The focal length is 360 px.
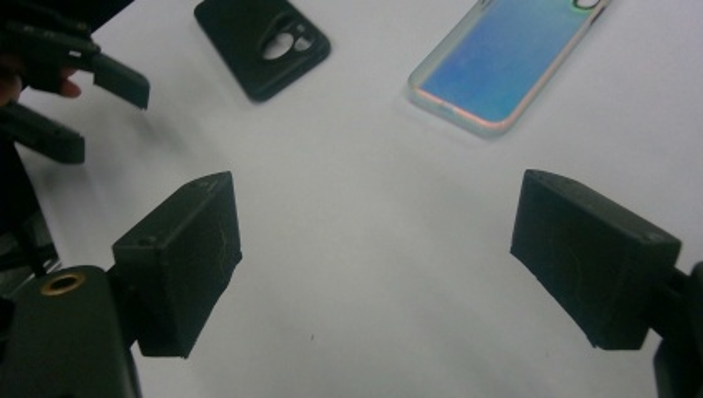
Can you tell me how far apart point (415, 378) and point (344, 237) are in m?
0.083

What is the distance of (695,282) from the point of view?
6.3cm

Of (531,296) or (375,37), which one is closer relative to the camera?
(531,296)

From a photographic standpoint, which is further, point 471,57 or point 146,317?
point 471,57

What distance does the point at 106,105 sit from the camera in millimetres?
347

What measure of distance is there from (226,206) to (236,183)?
172 mm

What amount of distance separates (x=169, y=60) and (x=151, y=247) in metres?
0.349

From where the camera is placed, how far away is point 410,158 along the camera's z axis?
0.222m

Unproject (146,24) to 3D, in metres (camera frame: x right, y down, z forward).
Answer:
(-0.225, -0.193, 0.395)

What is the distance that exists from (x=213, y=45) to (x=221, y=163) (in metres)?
0.140

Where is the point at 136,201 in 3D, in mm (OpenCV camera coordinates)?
(-165, 2, 276)

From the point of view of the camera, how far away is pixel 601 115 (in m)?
0.199

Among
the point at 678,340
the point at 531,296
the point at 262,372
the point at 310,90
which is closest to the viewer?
the point at 678,340

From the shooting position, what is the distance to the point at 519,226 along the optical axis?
9.9 cm

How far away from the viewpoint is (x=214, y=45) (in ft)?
1.059

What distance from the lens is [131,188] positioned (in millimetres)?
285

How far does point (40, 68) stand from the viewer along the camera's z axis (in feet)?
0.826

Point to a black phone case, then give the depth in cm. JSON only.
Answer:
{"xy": [264, 40], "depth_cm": 29.9}
